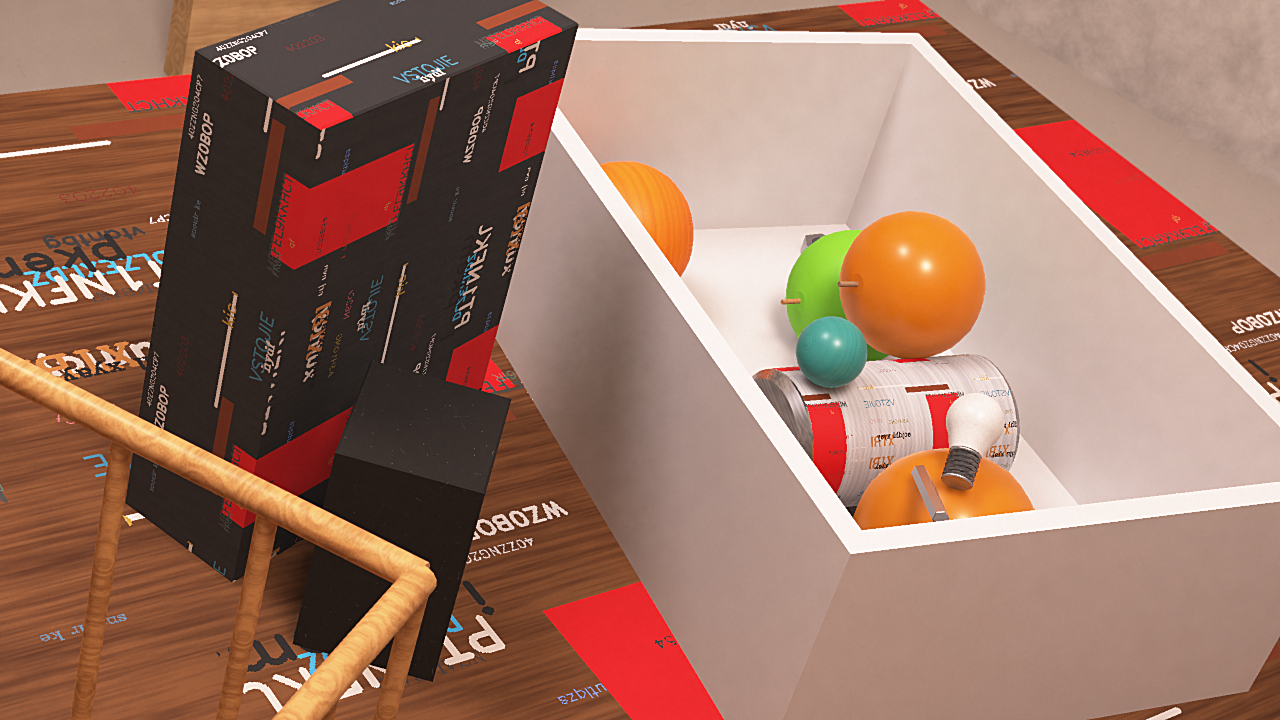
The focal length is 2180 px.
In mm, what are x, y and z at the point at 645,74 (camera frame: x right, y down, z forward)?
(3, -144, 1101)

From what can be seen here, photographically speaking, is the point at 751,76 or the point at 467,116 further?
the point at 751,76

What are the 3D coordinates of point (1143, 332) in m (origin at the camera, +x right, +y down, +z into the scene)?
(0.235, -0.013, 1.017)

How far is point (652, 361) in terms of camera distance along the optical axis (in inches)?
36.23

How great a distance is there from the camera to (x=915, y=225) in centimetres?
100.3

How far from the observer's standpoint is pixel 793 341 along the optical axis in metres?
1.119

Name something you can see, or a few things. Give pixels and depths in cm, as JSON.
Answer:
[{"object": "ball", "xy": [831, 352], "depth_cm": 95.1}, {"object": "box", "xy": [406, 499], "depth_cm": 81.0}]

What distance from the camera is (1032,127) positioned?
1.397m

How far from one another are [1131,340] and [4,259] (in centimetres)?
52.8

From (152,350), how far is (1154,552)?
0.408m

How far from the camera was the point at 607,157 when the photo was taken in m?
1.125

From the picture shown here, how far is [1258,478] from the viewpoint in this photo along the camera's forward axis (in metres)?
0.957

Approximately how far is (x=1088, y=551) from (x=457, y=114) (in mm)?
301

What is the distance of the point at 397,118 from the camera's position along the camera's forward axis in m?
0.793

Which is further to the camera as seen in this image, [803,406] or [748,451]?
[803,406]

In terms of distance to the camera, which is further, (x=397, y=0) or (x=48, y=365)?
(x=48, y=365)

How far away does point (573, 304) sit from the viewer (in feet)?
3.224

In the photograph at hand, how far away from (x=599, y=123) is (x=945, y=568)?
37.1 centimetres
